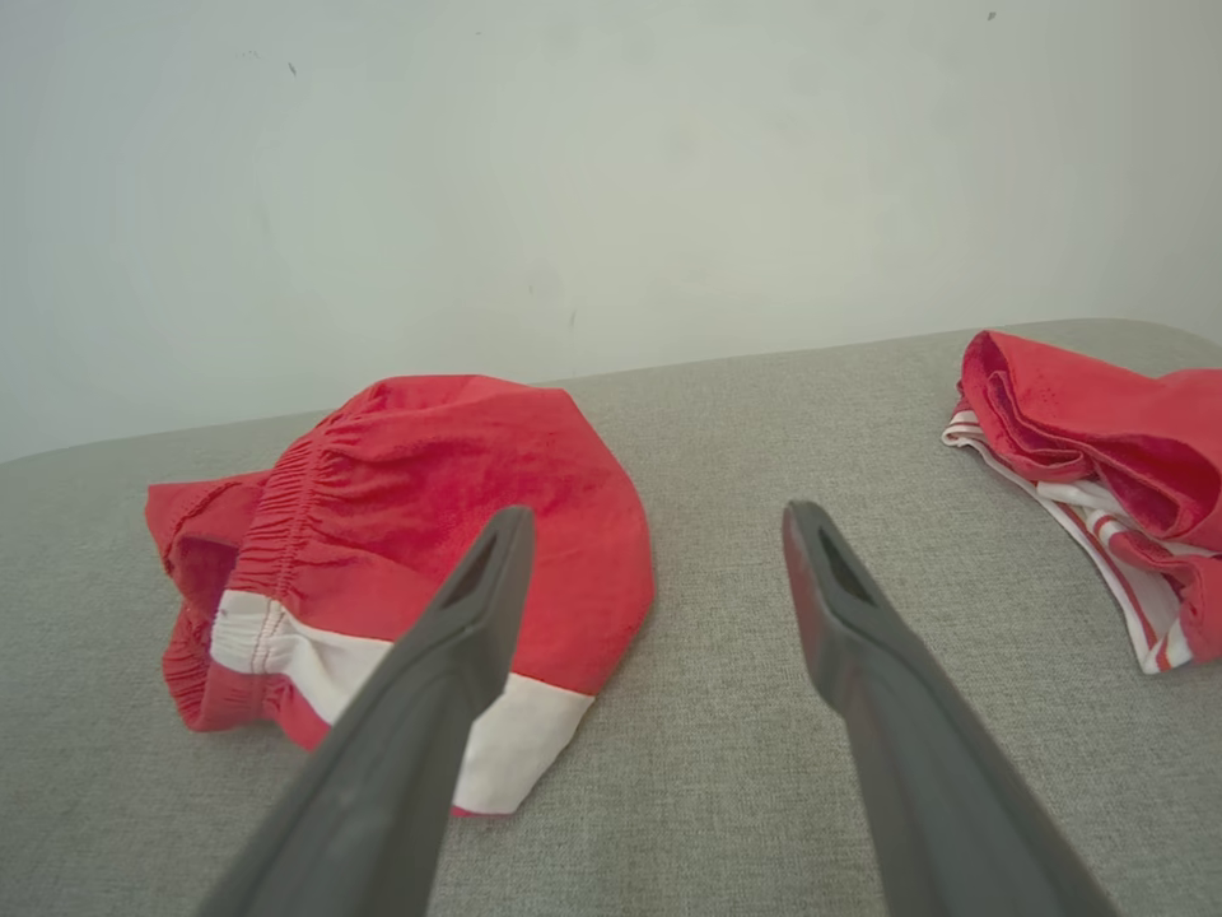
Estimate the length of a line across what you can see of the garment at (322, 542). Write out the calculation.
Real size ≈ 17.6 cm
Endpoints: (150, 489), (632, 638)
Size in pixels = √((632 - 150)² + (638 - 489)²) = 505 px
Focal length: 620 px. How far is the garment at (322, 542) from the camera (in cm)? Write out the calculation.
Depth = focal length · real size / size in pixels = 620 · 17.6 / 505 = 21.6 cm
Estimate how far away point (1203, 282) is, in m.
0.586
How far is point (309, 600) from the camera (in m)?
0.195
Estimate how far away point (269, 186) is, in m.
0.558
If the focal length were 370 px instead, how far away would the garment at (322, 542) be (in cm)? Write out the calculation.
Depth = focal length · real size / size in pixels = 370 · 17.6 / 505 = 12.9 cm
